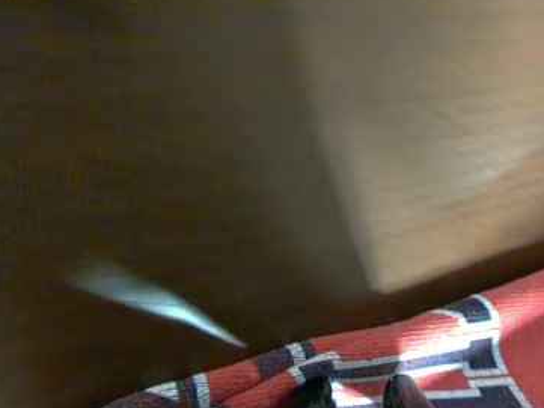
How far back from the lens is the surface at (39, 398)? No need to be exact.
8 centimeters

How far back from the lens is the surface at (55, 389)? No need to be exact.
8 centimeters

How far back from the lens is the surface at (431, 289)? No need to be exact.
10 centimeters

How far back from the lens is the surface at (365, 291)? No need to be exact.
9 centimeters

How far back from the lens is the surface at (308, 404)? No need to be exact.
8 centimeters

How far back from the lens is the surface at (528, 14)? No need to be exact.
8 centimeters

